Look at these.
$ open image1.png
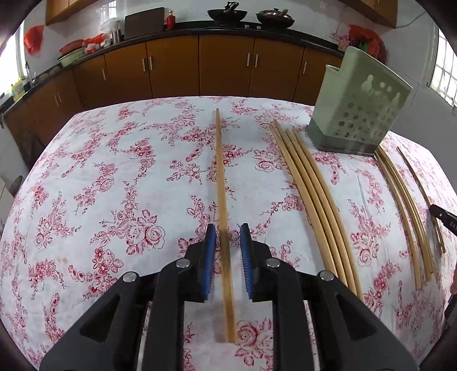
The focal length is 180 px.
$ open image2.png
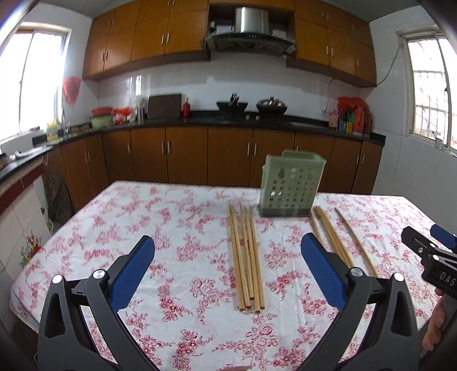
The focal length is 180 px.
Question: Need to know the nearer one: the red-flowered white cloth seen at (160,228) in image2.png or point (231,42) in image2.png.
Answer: red-flowered white cloth seen at (160,228) in image2.png

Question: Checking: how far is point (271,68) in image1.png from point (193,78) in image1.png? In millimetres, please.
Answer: 569

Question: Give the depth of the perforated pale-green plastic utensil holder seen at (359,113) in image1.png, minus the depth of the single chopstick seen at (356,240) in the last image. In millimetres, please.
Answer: -138

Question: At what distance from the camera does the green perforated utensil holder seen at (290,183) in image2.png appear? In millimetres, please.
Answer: 354

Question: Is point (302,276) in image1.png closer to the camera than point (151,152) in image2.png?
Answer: Yes.

